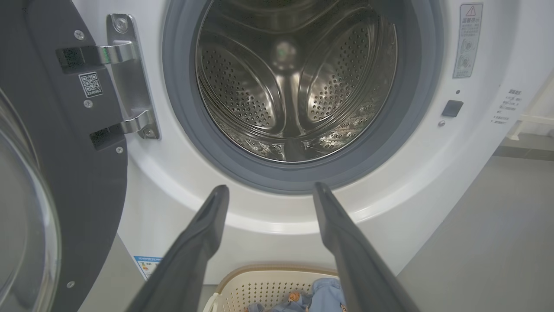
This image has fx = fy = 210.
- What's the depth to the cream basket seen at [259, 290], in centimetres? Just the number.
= 42.5
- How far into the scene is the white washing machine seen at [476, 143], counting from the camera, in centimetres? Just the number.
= 28.6
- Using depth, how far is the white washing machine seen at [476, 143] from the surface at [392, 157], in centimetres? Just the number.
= 11.0
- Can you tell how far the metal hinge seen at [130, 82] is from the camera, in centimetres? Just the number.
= 22.4
